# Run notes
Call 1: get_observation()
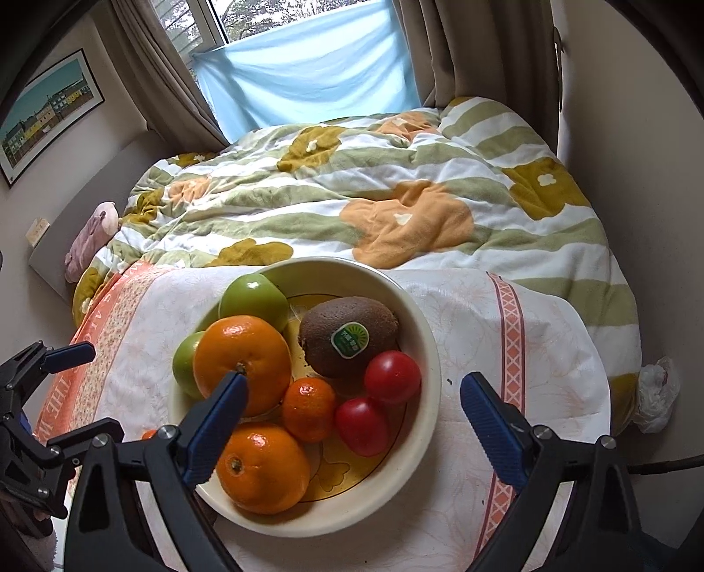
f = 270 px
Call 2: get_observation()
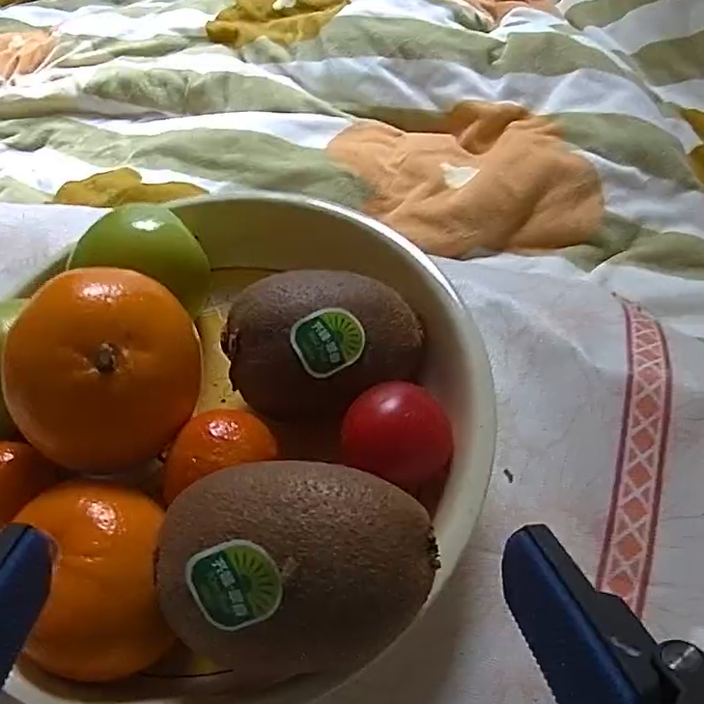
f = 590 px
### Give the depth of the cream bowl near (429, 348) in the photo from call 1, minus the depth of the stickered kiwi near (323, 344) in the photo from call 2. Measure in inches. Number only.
-0.9

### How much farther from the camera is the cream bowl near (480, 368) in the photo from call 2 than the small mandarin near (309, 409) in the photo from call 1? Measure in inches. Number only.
1.2

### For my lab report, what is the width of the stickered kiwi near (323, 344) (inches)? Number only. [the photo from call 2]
2.4

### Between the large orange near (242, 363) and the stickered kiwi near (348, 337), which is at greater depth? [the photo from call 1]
stickered kiwi

